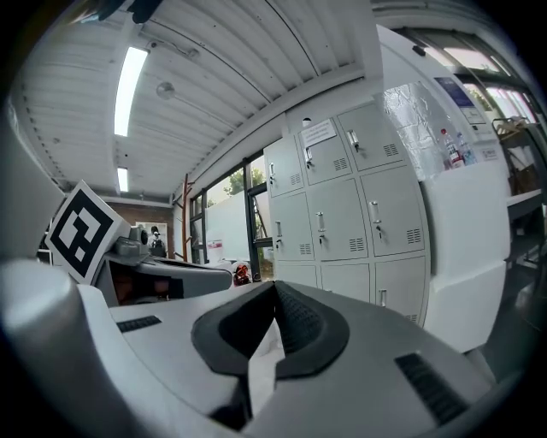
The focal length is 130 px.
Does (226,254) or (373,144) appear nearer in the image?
(373,144)

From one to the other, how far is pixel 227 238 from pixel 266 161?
1.909m

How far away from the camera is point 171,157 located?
211.2 cm

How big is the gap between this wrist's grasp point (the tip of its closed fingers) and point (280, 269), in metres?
0.798

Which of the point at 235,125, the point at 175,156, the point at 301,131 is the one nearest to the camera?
the point at 301,131

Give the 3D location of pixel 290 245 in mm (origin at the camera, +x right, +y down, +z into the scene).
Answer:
(97, 178, 817)

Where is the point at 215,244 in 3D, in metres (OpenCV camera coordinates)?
(-0.807, 0.364, 1.648)

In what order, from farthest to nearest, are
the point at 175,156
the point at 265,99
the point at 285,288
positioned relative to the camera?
the point at 175,156
the point at 265,99
the point at 285,288

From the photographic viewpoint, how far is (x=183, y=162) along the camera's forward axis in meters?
2.382

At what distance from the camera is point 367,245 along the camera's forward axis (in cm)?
55.7

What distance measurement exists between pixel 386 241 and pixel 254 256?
68.41 inches

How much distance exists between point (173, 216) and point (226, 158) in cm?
328.1

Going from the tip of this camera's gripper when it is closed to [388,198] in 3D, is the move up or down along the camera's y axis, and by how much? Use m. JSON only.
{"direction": "up", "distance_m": 0.145}

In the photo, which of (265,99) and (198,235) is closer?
(265,99)

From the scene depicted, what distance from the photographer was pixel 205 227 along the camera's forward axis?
9.976 ft

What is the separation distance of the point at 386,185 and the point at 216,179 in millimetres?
3143

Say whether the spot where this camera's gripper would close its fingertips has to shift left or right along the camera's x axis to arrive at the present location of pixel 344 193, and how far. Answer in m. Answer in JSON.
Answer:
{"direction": "right", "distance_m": 0.380}

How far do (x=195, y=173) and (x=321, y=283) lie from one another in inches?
128.65

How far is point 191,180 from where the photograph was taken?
111.75 inches

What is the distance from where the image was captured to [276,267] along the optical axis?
2.836 feet

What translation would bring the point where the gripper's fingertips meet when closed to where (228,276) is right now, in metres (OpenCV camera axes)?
(-0.048, 0.017, 0.033)

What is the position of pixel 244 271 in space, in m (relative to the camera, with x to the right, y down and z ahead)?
(-0.455, 0.814, 1.831)

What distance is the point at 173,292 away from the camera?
92 mm

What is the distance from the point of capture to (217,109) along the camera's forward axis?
1.427 m

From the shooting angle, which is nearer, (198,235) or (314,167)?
(314,167)

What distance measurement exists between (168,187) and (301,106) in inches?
161.53

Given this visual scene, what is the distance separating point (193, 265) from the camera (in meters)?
0.154
